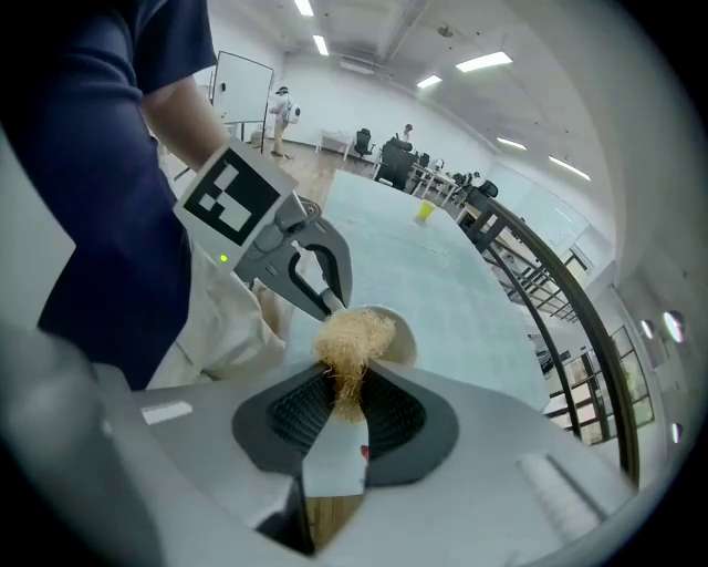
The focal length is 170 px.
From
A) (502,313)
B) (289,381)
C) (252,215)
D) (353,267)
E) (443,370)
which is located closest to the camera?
(289,381)

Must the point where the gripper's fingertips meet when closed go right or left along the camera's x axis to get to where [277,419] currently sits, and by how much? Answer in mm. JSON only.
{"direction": "left", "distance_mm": 24}

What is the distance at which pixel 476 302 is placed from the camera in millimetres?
439

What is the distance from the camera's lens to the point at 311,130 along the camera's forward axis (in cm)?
456.7

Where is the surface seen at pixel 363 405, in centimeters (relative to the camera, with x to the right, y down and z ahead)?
(0.9, 8.4, 9.7)

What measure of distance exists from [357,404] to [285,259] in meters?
0.130

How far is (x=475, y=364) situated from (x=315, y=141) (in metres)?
6.999

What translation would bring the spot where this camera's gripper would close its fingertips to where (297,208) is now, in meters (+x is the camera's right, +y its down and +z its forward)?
(-0.035, -0.110, 0.016)

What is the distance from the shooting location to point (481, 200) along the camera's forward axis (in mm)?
1989

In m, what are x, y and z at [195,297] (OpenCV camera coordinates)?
(-0.169, 0.018, 0.145)

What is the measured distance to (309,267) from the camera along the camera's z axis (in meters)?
0.338

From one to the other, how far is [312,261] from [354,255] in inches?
4.25

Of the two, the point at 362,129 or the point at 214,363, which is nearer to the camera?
the point at 214,363

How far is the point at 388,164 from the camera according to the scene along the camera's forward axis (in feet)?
7.341

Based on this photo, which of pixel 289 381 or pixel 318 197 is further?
pixel 318 197

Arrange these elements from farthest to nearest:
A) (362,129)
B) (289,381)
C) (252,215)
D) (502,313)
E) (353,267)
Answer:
(362,129) → (502,313) → (353,267) → (252,215) → (289,381)

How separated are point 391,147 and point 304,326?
2.931 metres

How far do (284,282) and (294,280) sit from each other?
0.010 meters

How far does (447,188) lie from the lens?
4.345 meters

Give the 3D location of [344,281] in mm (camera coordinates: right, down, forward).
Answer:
(-6, 1, 180)

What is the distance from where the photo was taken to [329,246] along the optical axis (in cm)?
16.2

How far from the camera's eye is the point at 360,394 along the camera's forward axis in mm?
96

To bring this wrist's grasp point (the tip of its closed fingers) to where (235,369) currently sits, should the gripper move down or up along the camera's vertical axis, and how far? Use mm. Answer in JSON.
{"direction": "down", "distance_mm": 101}

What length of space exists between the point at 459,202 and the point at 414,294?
541.1cm

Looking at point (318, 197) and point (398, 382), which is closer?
point (398, 382)

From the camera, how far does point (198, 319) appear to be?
5.74 inches

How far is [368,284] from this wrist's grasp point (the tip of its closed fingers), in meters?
0.258
